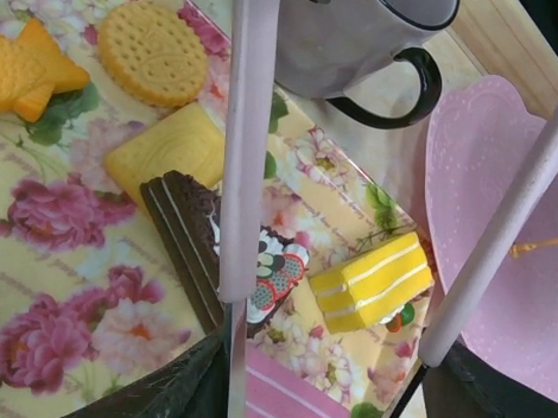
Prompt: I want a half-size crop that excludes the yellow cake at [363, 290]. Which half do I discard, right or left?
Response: Right.

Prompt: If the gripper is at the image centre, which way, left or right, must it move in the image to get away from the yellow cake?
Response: Left.

